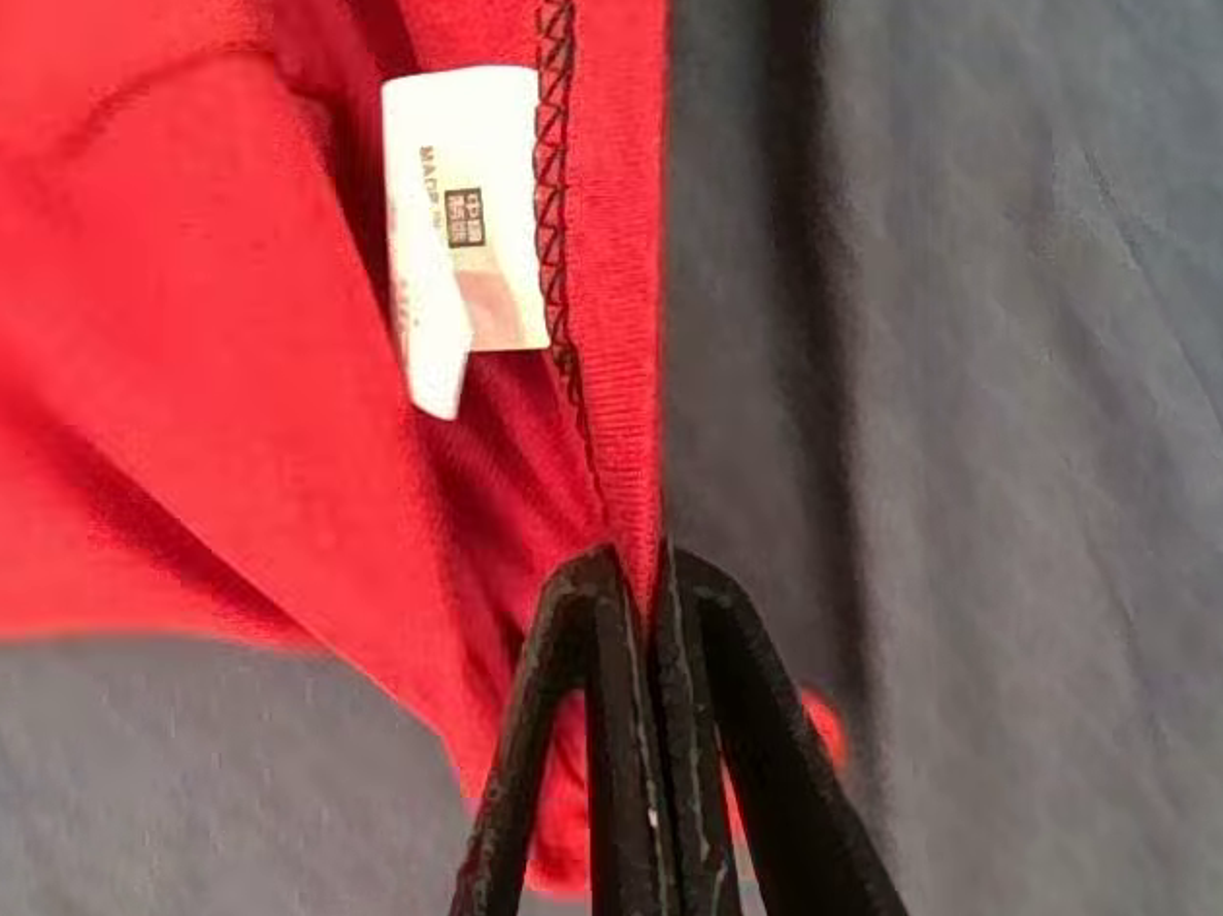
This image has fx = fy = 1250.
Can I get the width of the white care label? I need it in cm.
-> 1.5 cm
